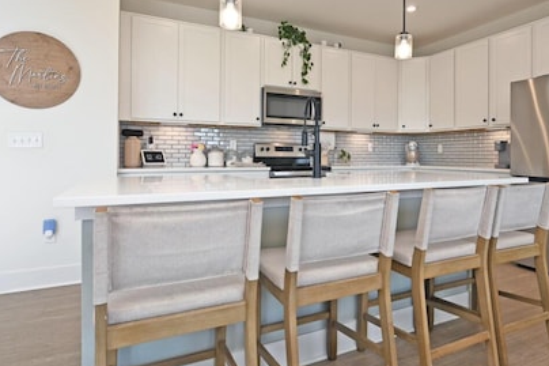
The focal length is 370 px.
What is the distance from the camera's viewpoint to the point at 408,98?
15.7 ft

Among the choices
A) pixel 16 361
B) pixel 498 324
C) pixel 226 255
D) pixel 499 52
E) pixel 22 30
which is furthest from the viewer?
pixel 499 52

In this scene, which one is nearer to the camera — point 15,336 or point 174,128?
point 15,336

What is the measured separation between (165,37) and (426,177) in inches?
114

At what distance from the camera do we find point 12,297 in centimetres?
301

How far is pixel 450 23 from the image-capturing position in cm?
420

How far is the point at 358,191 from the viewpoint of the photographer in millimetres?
1610

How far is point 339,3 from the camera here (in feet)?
12.4

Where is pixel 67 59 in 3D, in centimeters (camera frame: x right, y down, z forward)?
(-163, -100, 309)

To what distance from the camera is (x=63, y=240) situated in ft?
10.6

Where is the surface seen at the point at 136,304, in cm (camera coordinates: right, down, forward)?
(-41, 36, 122)

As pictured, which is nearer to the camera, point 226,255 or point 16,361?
point 226,255

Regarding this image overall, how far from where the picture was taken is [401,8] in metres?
3.79

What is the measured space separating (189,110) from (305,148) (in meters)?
1.74

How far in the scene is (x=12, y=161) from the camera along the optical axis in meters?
3.08

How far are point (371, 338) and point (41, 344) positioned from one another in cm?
182

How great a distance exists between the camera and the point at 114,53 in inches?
127

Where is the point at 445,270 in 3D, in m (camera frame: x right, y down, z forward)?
(0.79, 0.40, 1.67)

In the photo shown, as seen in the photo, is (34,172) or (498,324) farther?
(34,172)

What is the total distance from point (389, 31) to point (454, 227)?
3719mm

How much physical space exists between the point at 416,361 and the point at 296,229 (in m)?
1.15

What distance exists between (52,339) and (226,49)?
292 cm

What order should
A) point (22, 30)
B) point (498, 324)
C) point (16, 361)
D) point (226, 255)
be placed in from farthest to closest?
point (22, 30), point (16, 361), point (498, 324), point (226, 255)
